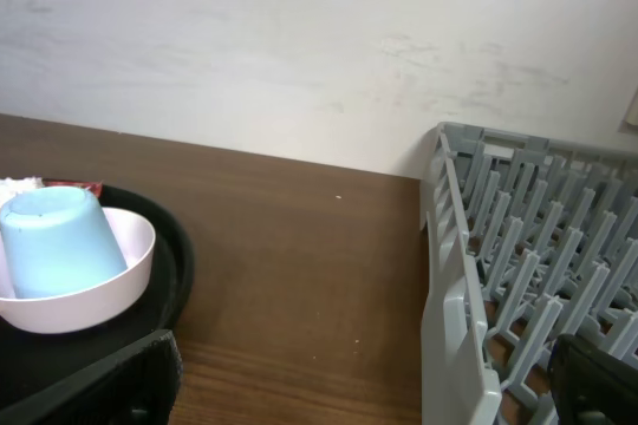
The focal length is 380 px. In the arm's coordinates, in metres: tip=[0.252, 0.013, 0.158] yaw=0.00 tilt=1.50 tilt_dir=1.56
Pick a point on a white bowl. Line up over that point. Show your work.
White bowl: pixel (64, 313)
Spot straight below the gripper: below the picture
Error right in the picture ≈ -0.190 m
Error up in the picture ≈ 0.131 m
Picture right, in the arm's axes = (cos(yaw), sin(yaw)) = (cos(0.00), sin(0.00)) = (1.000, 0.000)
Picture up, in the arm's axes = (-sin(yaw), cos(yaw)) = (0.000, 1.000)
Move = error right × picture right + error up × picture up = -0.190 × (1.000, 0.000) + 0.131 × (0.000, 1.000) = (-0.190, 0.131) m
Goal = tip + move = (0.252, 0.013) + (-0.190, 0.131) = (0.062, 0.144) m
Distance to move = √((-0.190)² + 0.131²) = 0.231 m
Lined up already (within 0.02 m)? 0.231 ≥ 0.02, so no
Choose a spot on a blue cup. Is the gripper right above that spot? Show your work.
Blue cup: pixel (64, 257)
Spot straight below the gripper: below the picture
Error right in the picture ≈ -0.192 m
Error up in the picture ≈ 0.147 m
Picture right, in the arm's axes = (cos(yaw), sin(yaw)) = (cos(0.00), sin(0.00)) = (1.000, 0.000)
Picture up, in the arm's axes = (-sin(yaw), cos(yaw)) = (0.000, 1.000)
Move = error right × picture right + error up × picture up = -0.192 × (1.000, 0.000) + 0.147 × (0.000, 1.000) = (-0.192, 0.147) m
Goal = tip + move = (0.252, 0.013) + (-0.192, 0.147) = (0.060, 0.160) m
Distance to move = √((-0.192)² + 0.147²) = 0.242 m
Lined up (within 0.02 m)? 0.242 ≥ 0.02, so no
